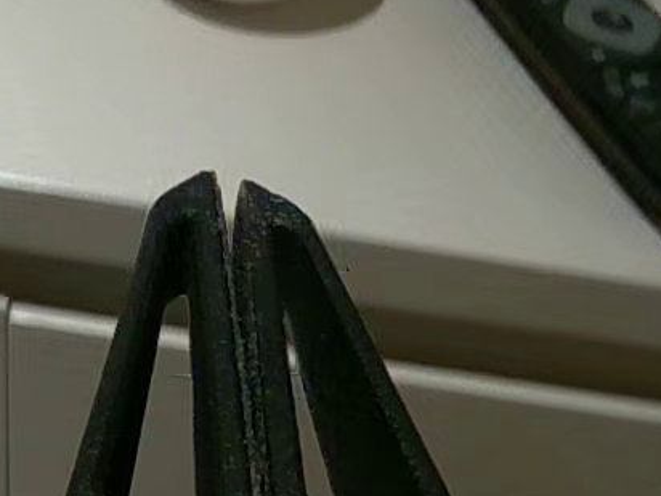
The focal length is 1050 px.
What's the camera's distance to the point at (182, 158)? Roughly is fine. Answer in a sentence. The point at (182, 158) appears at a camera distance of 29 cm.
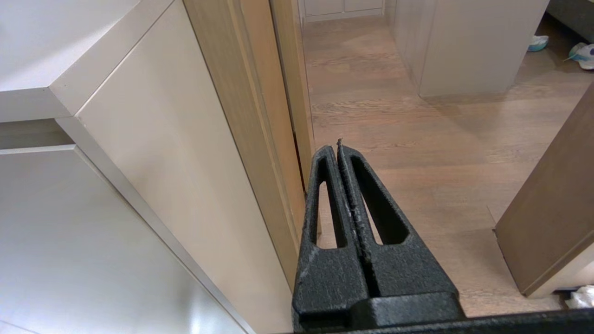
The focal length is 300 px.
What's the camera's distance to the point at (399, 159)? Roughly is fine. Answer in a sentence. The point at (399, 159) appears at a camera distance of 120 cm.
